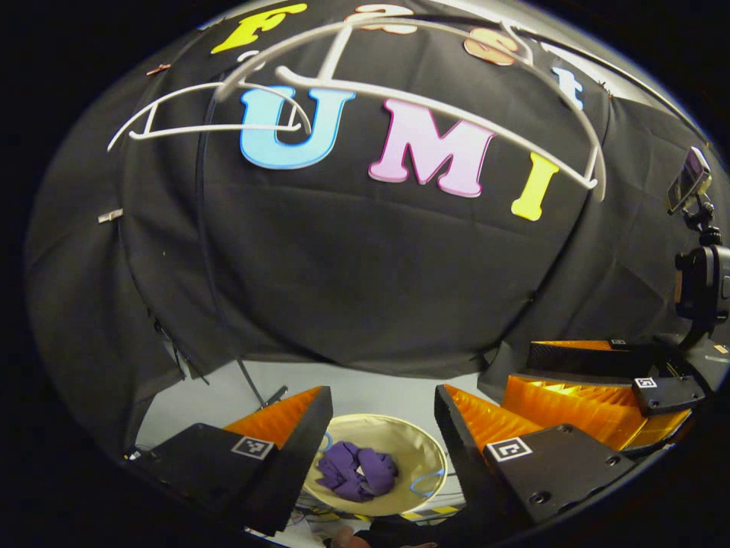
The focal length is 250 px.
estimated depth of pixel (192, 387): 83.7 cm
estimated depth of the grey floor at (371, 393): 85.8 cm
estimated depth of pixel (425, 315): 83.3 cm
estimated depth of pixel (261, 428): 8.3 cm
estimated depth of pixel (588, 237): 64.6 cm
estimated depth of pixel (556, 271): 76.0 cm
